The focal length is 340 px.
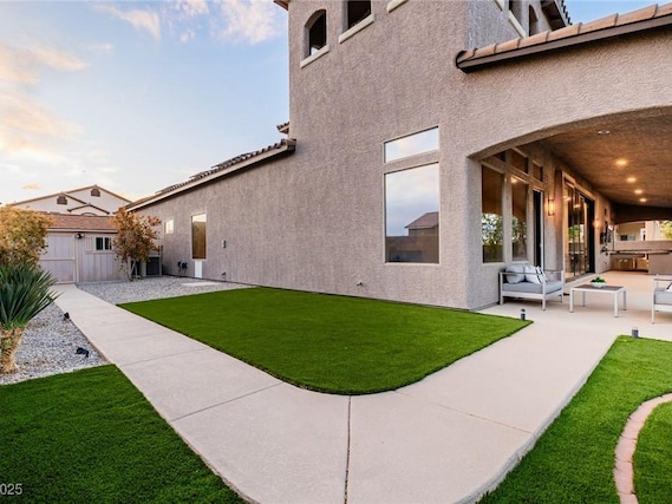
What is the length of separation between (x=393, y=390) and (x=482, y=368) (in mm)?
1223

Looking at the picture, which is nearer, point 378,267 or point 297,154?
point 378,267

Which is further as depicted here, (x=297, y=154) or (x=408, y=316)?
(x=297, y=154)

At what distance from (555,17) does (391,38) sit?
25.6 ft

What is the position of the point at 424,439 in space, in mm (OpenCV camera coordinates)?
(607, 1288, 2327)

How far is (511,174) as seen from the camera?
8539mm

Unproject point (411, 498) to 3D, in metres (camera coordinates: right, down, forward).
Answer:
(0.39, 1.27, 1.75)

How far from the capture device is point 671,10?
452 cm

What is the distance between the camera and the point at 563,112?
5547 mm

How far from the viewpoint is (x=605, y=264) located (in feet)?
59.1

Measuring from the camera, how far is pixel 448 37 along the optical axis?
22.9 feet

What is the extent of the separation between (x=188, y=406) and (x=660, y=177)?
54.8 ft

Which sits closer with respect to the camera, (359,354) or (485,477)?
(485,477)

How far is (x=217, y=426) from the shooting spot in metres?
2.49

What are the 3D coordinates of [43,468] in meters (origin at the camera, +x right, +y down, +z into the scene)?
(-1.74, 1.29, 2.01)

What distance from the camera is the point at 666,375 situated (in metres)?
3.51

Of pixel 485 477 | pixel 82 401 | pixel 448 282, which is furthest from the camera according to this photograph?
pixel 448 282

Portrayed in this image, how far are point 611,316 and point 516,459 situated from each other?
19.8 ft

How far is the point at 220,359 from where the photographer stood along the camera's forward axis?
4.11 metres

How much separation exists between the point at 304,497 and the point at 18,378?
12.6 ft

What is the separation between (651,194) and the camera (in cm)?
1631

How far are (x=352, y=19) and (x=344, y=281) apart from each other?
776cm

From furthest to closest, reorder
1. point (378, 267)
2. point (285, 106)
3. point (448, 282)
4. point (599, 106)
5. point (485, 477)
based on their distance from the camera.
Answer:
1. point (285, 106)
2. point (378, 267)
3. point (448, 282)
4. point (599, 106)
5. point (485, 477)
